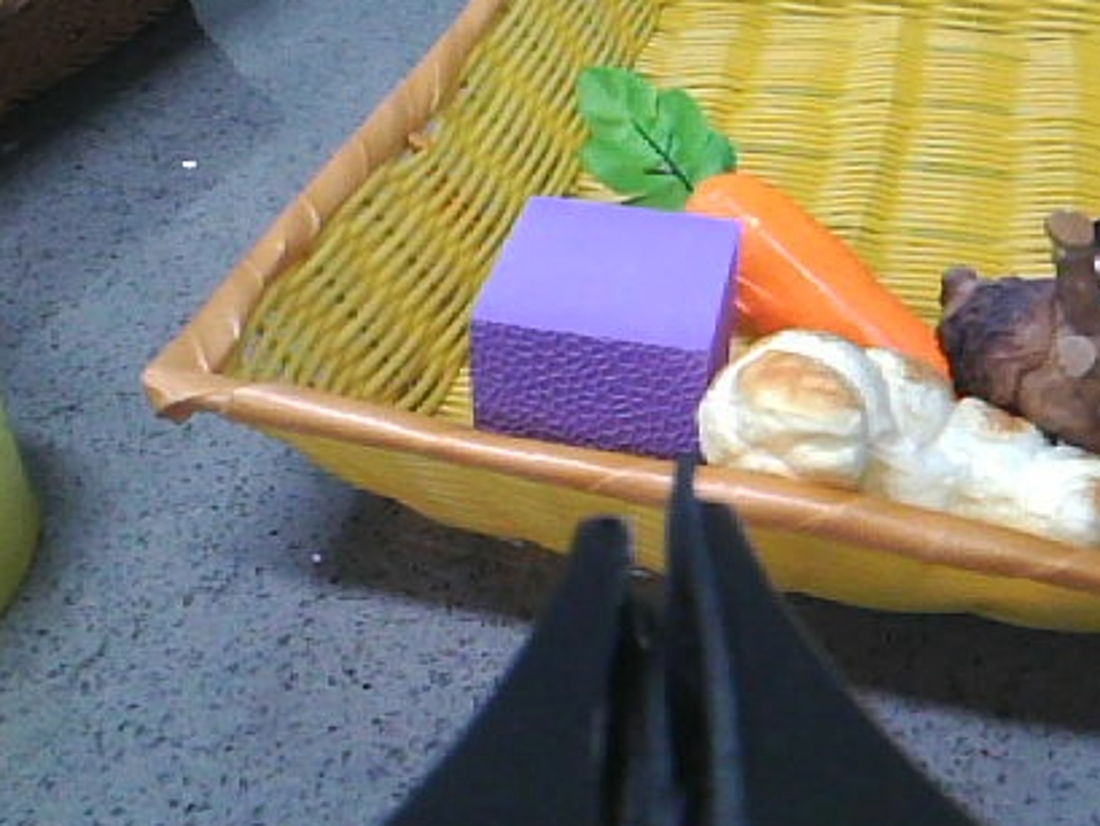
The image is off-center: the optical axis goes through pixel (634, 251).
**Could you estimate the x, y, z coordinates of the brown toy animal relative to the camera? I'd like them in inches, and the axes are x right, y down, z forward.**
[3.7, 0.9, 12.3]

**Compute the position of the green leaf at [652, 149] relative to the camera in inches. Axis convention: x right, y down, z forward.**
[0.2, -1.3, 16.9]

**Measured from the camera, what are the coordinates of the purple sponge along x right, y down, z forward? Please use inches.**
[-0.3, 0.5, 12.6]

